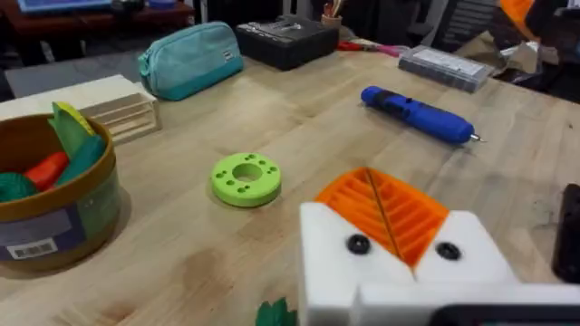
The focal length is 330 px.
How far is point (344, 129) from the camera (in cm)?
56.5
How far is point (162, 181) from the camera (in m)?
0.42
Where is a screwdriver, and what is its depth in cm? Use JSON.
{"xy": [436, 121], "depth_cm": 54.4}
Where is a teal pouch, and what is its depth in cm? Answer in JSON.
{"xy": [192, 59], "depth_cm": 60.0}
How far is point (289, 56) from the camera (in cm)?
72.4
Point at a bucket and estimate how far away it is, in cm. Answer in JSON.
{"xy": [57, 223], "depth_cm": 27.3}
